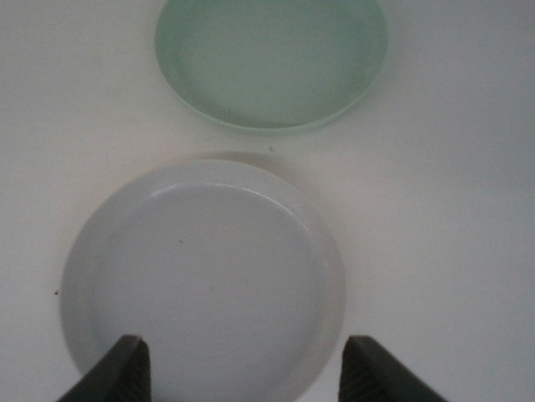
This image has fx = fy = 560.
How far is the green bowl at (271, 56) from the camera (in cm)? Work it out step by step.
Physical size ≈ 17.0 cm
Edge pixels: (161, 67), (380, 67)
Apparent size = 380 − 161 = 219 px
Depth = focal length × physical size / apparent size = 560 × 17.0 / 219 = 43.5 cm
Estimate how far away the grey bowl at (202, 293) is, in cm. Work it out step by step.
Physical size ≈ 18.5 cm
Edge pixels: (95, 211), (316, 375)
Apparent size = √((316 − 95)² + (375 − 211)²) = 275 px
Depth = focal length × physical size / apparent size = 560 × 18.5 / 275 = 37.7 cm
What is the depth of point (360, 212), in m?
0.393
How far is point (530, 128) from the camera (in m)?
0.410
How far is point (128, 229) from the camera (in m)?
0.400
